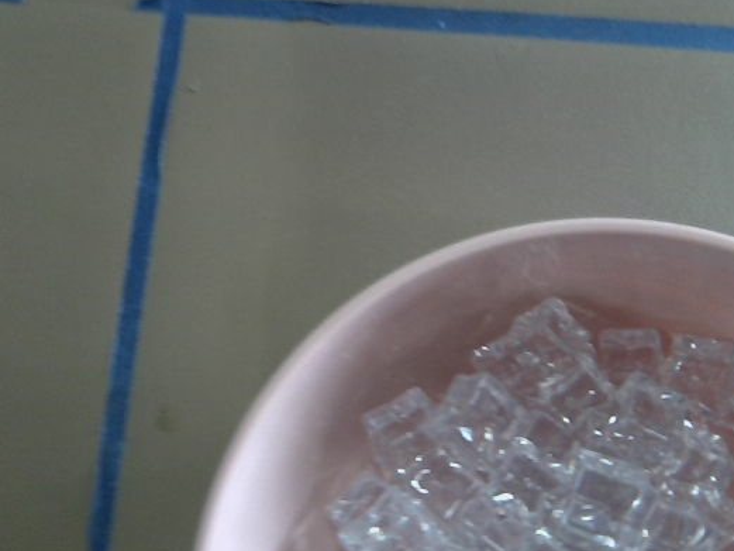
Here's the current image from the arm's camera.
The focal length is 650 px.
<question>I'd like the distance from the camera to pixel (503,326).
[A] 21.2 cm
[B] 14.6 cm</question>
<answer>A</answer>
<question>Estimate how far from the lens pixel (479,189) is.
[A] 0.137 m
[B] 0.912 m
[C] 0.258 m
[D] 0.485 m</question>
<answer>C</answer>
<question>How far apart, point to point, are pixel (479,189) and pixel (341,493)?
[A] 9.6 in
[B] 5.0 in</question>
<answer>B</answer>
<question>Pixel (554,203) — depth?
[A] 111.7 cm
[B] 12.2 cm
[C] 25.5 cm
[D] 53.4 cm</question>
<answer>C</answer>
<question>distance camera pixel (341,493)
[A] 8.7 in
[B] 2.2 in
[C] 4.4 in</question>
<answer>A</answer>
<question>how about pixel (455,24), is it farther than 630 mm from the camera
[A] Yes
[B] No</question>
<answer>B</answer>
